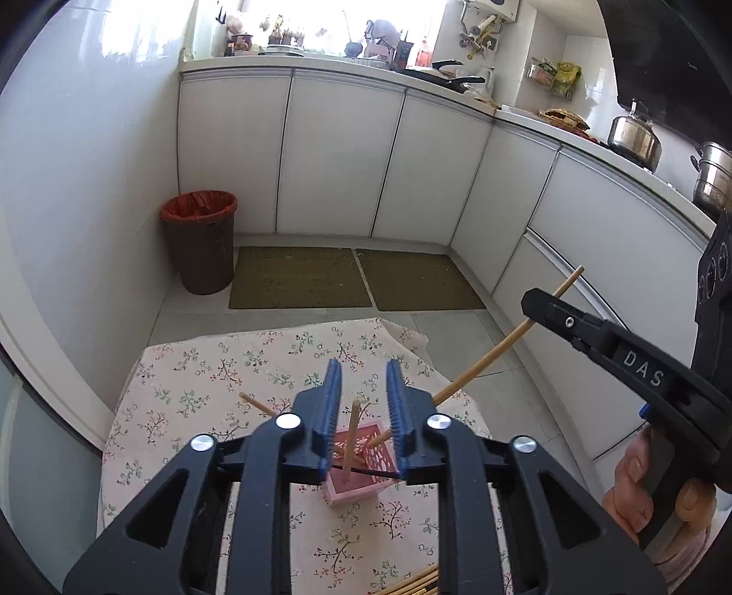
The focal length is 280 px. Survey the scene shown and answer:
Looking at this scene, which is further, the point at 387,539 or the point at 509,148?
the point at 509,148

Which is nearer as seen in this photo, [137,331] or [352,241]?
[137,331]

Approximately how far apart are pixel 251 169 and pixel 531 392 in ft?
4.14

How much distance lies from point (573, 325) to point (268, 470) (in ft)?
0.48

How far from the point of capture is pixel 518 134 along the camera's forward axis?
0.81m

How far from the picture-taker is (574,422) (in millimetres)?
621

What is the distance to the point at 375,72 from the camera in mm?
727

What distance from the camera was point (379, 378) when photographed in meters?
0.46

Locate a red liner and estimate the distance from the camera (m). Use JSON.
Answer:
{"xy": [200, 204], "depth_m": 0.832}

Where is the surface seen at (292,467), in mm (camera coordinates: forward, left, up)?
(68, 21, -48)

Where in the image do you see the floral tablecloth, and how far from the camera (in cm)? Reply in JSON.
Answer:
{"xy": [206, 380], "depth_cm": 37.6}

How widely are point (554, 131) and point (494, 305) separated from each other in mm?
712

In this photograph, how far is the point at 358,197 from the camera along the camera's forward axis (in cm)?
106.3

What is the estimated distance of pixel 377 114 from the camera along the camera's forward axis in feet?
2.77

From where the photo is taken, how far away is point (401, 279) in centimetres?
116.1

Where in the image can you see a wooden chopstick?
(351, 440)

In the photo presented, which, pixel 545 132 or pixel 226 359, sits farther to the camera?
pixel 545 132

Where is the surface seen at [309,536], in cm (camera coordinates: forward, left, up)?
(24.7, 6.8, -28.7)

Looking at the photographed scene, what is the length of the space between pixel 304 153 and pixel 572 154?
0.90 meters

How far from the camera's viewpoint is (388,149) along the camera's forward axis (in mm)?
946

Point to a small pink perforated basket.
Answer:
[357, 489]
